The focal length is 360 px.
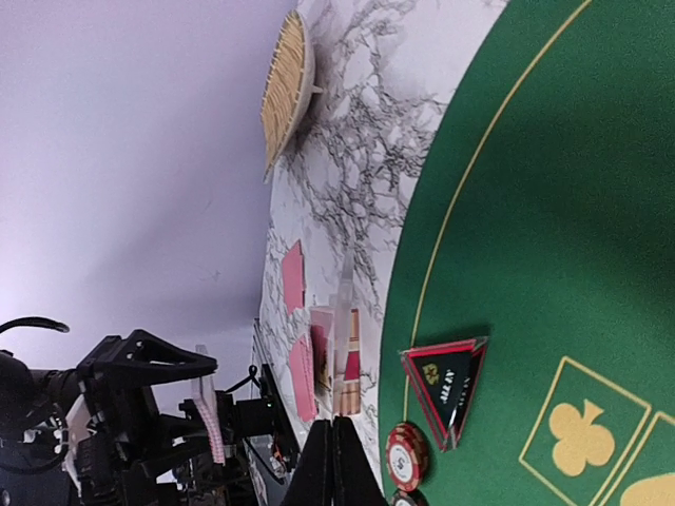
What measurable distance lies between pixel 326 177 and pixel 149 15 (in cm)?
40.6

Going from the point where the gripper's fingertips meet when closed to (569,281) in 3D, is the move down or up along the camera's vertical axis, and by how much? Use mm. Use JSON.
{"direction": "up", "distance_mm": 40}

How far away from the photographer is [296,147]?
45.6 centimetres

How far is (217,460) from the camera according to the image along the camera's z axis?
21.9 centimetres

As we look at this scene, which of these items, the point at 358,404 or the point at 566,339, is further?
the point at 358,404

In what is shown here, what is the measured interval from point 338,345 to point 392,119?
0.573 ft

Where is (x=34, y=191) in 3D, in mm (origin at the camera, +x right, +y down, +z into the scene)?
(-499, -101, 470)

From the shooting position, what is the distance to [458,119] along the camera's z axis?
176mm

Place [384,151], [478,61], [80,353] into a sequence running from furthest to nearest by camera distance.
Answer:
[80,353], [384,151], [478,61]

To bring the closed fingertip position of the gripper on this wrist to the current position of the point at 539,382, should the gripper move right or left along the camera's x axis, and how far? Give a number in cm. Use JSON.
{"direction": "right", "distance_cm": 8.7}

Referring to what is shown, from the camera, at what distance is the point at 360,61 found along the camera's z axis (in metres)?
0.285

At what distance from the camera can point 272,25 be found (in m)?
0.500

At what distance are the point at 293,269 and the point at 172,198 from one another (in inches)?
10.68

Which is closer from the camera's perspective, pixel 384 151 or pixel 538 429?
pixel 538 429

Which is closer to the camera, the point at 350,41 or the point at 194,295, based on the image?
the point at 350,41

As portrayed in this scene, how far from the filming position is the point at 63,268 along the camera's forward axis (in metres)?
0.544

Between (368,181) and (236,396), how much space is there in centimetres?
64.3

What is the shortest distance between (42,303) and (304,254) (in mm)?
555

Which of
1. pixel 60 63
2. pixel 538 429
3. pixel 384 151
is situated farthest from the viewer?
pixel 60 63

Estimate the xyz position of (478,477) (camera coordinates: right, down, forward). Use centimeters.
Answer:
(7.7, 11.7, 15.2)

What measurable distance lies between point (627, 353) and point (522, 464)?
0.236ft

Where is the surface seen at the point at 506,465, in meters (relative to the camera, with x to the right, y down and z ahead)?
(0.083, 0.101, 0.136)

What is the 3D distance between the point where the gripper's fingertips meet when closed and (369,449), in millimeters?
207

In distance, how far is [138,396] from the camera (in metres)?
0.253

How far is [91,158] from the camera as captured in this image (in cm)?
49.1

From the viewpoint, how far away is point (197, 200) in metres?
0.588

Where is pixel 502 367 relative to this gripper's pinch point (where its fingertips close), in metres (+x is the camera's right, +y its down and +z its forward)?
(0.078, 0.001, 0.054)
